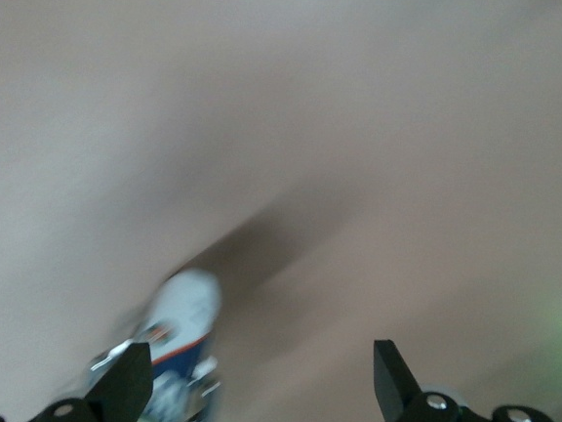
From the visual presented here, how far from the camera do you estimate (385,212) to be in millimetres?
438

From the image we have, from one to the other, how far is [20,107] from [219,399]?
1.538 feet

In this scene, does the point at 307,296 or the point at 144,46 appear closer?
the point at 144,46

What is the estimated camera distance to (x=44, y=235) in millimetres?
434

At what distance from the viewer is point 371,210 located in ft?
1.431

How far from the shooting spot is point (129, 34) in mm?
343

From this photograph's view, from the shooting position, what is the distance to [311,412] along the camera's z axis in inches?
23.71

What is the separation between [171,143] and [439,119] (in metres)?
0.280

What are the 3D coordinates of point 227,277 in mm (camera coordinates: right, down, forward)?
(-66, 83, 474)

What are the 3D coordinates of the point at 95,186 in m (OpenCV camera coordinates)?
(-0.201, -0.027, 0.410)

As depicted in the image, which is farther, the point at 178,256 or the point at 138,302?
the point at 138,302

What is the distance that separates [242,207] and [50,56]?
0.234 m

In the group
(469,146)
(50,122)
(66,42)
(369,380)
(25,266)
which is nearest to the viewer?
(66,42)

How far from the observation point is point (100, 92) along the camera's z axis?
36.5 centimetres

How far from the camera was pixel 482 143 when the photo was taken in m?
0.402

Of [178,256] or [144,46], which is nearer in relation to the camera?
[144,46]

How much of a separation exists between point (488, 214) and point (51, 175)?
49.6 cm

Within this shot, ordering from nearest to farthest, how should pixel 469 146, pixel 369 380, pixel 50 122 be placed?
1. pixel 50 122
2. pixel 469 146
3. pixel 369 380

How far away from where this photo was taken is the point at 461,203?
1.432ft

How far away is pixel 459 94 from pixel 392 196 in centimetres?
12.6

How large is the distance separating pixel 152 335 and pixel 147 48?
0.275 meters

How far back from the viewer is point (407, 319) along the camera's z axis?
1.697 feet

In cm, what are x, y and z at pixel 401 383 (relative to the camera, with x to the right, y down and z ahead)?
(3.7, 5.3, 11.5)
